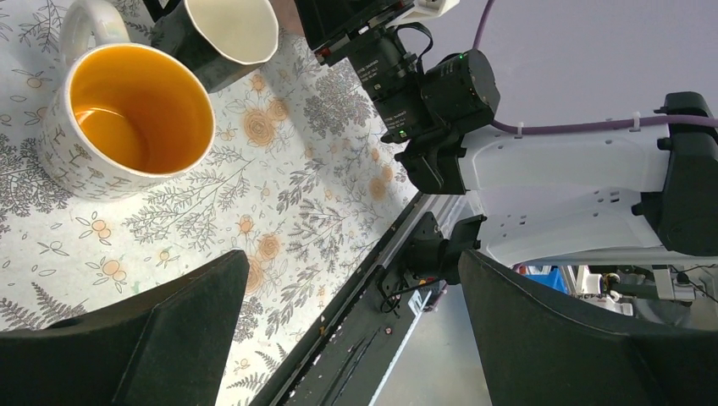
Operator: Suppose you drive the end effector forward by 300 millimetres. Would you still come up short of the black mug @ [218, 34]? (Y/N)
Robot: N
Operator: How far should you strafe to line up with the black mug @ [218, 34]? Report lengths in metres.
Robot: Left by 0.114 metres
